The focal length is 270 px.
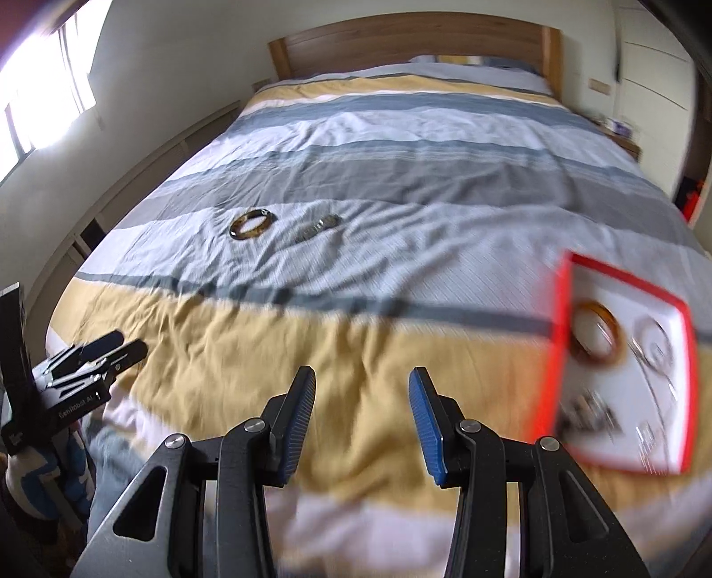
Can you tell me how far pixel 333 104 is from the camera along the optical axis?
91.1 cm

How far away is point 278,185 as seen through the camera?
1.569ft

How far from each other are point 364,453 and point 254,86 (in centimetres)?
234.4

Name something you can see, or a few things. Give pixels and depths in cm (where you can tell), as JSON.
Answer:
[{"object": "nightstand", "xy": [622, 141]}, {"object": "amber bangle", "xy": [596, 334]}, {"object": "brown bangle", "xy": [252, 225]}, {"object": "window", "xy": [45, 80]}, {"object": "red tray", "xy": [562, 338], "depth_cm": 18.5}]

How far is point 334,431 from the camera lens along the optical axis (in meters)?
0.21

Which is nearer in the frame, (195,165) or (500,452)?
(500,452)

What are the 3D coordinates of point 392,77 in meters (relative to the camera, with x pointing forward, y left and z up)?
(0.993, -0.146, 1.098)

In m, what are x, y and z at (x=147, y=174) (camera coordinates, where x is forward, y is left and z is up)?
(1.097, 1.250, 0.752)

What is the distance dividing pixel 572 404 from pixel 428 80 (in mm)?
1375

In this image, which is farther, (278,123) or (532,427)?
(278,123)

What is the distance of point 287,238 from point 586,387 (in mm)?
401

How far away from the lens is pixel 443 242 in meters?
0.32

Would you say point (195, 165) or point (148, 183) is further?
point (148, 183)

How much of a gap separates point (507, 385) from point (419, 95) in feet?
3.63

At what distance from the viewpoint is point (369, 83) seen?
1.01m

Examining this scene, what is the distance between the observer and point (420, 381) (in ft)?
0.36

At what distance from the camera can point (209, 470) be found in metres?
0.06

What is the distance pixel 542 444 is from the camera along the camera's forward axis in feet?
0.21
